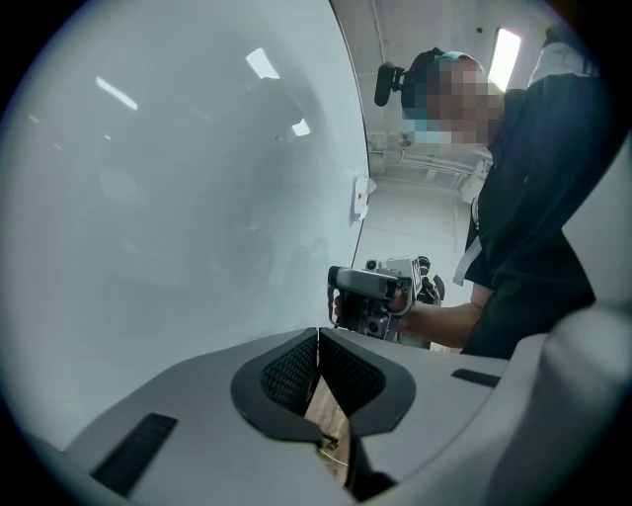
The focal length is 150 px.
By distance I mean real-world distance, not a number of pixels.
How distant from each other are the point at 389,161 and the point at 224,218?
2.58 metres

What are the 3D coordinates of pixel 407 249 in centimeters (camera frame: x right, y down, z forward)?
(130.4, -5.6, 196.0)

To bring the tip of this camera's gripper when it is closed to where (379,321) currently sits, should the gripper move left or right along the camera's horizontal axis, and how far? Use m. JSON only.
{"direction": "right", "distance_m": 0.089}

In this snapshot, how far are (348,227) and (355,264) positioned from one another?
1662mm

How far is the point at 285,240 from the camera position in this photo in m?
0.23

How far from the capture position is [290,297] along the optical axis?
0.932ft

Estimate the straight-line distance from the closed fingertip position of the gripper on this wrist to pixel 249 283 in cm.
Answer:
11.9

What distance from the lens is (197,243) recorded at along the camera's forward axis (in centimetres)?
11.1

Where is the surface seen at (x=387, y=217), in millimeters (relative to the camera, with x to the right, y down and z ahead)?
(1102, -555, 2167)

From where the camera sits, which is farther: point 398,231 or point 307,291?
point 398,231

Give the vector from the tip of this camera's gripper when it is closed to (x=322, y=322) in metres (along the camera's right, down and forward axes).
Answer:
(0.013, 0.209, 0.424)

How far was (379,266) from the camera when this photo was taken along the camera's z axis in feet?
0.85

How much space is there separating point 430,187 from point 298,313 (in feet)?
9.38

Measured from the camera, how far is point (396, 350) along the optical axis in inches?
2.73

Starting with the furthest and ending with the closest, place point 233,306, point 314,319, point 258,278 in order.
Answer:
1. point 314,319
2. point 258,278
3. point 233,306

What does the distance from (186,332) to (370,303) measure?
0.24 m

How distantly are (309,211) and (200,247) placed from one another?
0.665 feet

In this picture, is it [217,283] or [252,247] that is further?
[252,247]

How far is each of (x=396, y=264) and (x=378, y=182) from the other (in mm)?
2642

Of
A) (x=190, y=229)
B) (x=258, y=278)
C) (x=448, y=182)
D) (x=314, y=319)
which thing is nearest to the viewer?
(x=190, y=229)

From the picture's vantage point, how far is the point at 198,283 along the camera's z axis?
0.12m

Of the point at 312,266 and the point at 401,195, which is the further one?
the point at 401,195

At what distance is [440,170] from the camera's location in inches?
67.47

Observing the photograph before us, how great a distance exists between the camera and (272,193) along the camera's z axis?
7.17 inches

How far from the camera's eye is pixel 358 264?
2.13 metres

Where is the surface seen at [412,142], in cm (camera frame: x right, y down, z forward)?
(112.9, -131.3, 134.7)

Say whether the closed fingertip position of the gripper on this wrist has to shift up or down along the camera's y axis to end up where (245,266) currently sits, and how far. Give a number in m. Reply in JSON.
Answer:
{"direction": "up", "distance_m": 0.038}
